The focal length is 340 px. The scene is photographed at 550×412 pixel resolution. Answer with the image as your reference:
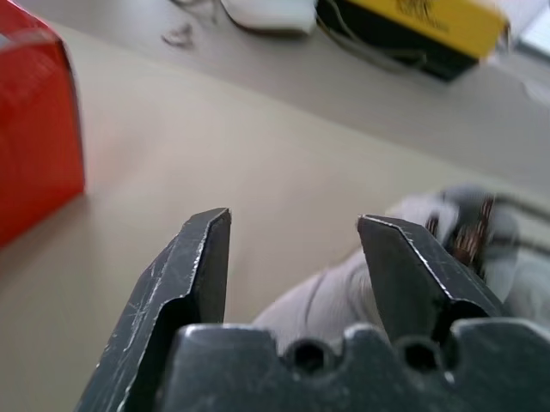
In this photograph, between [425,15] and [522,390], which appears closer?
[522,390]

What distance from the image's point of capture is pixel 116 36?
235 millimetres

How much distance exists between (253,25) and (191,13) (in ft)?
0.181

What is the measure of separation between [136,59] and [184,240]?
0.199 metres

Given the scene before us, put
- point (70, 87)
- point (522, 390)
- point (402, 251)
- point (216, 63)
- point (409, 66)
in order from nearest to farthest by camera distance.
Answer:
point (522, 390) < point (402, 251) < point (70, 87) < point (216, 63) < point (409, 66)

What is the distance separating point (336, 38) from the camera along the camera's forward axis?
365 mm

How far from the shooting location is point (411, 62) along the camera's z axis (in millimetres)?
378

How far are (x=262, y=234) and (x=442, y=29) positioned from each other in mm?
315

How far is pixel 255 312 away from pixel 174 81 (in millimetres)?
166

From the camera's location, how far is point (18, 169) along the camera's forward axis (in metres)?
0.122

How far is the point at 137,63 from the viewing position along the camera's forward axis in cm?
22.4

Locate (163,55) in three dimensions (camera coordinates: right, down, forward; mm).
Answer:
(-77, -109, 243)

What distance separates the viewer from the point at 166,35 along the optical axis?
26.2 cm

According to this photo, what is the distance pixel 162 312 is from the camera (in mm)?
60

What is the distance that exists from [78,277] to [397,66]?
37.9 cm

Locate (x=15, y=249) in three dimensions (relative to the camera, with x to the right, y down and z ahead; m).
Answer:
(-0.100, 0.017, 0.132)

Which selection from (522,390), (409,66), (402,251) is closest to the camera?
(522,390)

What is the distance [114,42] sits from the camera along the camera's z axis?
230mm

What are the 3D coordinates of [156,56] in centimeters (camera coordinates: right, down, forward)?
(-8.1, -10.6, 23.9)

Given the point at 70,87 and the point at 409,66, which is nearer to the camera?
the point at 70,87

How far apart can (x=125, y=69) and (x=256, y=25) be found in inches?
5.62

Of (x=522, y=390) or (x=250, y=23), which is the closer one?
(x=522, y=390)

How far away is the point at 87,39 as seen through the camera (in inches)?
8.66
